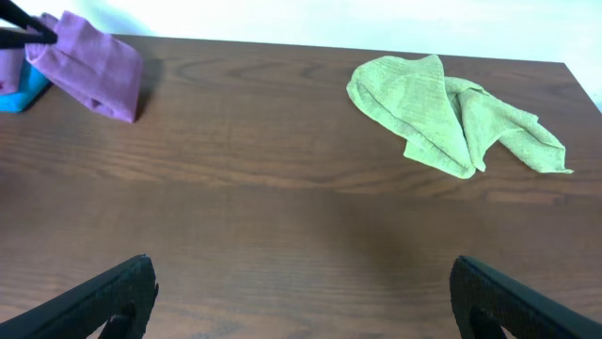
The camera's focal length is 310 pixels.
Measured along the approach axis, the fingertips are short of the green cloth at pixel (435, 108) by 394 millimetres.
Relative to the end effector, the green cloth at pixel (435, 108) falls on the right.
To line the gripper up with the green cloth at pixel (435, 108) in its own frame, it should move 209 millimetres to the right and 40 millimetres down.
